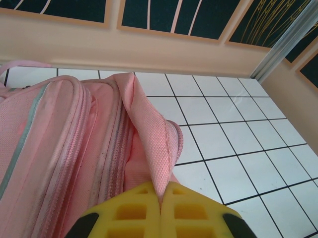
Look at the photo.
Q: Under 50cm from the camera, the point at column 271, row 35? True or false?
A: false
Q: I need to know: is the point at column 297, row 133 nearer the camera than the point at column 159, row 106 is? True or false?
A: false
Q: Estimate depth: the point at column 254, row 138. Measure in centimetres. No need to be exact.
A: roughly 55cm
Q: Does the point at column 56, row 55 lie beyond 88cm of the camera? True or false?
A: false
Q: Compute the depth of the point at column 209, row 203 in camera coordinates. Measure in centimetres. No need to be exact.
A: roughly 7cm
Q: Could you estimate how far the point at column 250, row 9 is from the camera in centimetres? No need to be exact.
A: roughly 56cm
Q: Measure the point at column 250, row 9 to the point at column 271, row 35, straight line. Measure in centimetres. No need to be exact.
A: roughly 16cm
